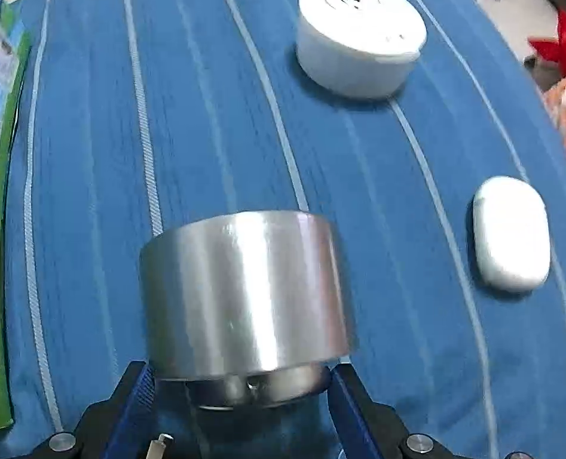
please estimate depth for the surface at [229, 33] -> Maybe 7.9 inches.
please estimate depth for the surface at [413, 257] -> Maybe 6.5 inches.
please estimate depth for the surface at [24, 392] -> Maybe 5.0 inches.
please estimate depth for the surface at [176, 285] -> Maybe 3.9 inches.
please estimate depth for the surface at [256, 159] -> Maybe 6.8 inches.
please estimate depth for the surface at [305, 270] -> Maybe 4.1 inches.
